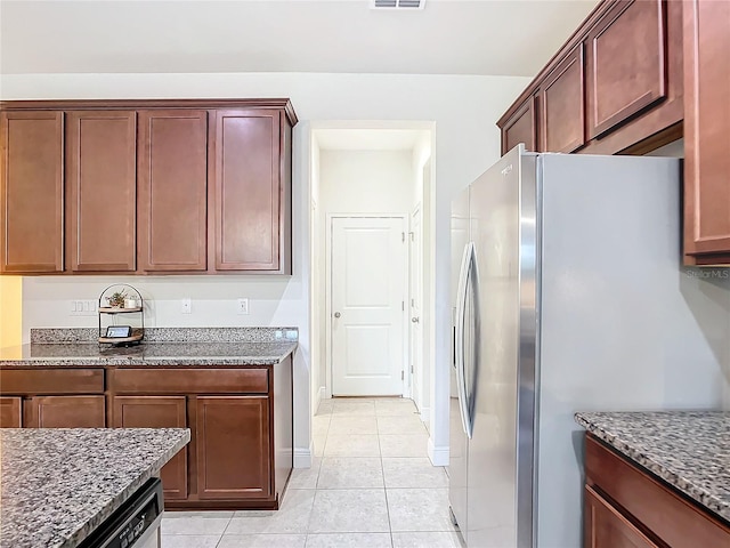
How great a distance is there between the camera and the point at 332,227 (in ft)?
15.1

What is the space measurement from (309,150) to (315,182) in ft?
3.70

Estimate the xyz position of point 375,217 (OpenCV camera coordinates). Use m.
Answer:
(0.12, -0.61, 4.62)

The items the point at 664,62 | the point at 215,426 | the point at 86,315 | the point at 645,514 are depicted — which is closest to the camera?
the point at 645,514

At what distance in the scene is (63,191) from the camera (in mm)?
2662

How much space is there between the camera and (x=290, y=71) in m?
2.97

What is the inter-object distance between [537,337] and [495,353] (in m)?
0.23

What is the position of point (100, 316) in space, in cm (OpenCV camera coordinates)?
(-182, 30, 296)

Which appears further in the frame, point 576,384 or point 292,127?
point 292,127

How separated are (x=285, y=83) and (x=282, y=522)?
277 centimetres

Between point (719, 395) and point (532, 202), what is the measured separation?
0.90m

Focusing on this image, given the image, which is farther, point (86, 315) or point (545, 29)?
point (86, 315)

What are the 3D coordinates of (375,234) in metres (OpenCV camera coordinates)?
(0.12, -0.43, 4.64)

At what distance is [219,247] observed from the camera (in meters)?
2.67

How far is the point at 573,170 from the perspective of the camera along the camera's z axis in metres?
1.41

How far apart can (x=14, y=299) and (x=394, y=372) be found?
339cm

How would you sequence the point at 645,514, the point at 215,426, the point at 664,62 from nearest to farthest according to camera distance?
the point at 645,514 → the point at 664,62 → the point at 215,426

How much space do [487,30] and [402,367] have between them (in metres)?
3.32

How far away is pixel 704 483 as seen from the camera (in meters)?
0.94

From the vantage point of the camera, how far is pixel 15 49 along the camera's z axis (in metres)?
2.68

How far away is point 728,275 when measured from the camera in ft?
4.75

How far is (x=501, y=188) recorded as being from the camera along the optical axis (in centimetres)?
158

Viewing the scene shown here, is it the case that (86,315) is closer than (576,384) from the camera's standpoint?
No
